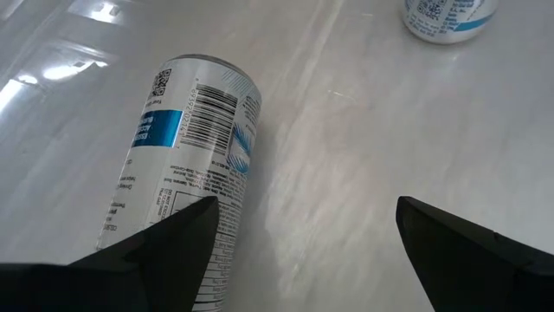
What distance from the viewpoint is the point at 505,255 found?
62mm

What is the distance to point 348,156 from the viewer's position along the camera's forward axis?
15.8 centimetres

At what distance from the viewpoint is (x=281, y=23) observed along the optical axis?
20.2 cm

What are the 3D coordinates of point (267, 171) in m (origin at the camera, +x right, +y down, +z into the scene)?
(-0.007, 0.007, 0.161)

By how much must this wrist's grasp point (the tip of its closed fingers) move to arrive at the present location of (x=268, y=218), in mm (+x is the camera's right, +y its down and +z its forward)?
(-16, 13, 41)

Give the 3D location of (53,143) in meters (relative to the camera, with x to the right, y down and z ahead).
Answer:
(-0.153, -0.010, 0.188)

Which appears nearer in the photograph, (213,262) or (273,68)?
(213,262)

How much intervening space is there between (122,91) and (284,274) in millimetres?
166

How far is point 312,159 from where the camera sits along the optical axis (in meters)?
0.160

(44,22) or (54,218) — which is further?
(44,22)

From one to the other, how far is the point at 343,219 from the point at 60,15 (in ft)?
0.940

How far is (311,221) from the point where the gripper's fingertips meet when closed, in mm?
41

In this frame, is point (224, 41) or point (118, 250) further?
point (224, 41)

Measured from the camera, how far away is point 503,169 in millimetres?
145

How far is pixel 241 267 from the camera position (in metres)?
0.143

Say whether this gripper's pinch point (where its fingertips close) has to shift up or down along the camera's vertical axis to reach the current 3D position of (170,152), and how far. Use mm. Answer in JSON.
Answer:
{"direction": "up", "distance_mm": 21}

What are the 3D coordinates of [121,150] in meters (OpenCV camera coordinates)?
(-0.102, -0.005, 0.179)

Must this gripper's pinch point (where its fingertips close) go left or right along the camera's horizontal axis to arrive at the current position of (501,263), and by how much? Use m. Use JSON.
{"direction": "right", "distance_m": 0.039}

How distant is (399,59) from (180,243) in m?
0.169

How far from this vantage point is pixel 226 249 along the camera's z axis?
10.9 centimetres

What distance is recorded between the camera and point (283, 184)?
0.157m

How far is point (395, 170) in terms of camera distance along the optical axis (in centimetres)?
15.2

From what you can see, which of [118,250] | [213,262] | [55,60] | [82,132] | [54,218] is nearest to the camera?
[118,250]

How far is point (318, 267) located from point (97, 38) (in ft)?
0.782

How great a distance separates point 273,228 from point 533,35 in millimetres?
197

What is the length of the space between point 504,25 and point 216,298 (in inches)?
8.96

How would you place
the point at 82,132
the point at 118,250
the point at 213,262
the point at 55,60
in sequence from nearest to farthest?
the point at 118,250 → the point at 213,262 → the point at 82,132 → the point at 55,60
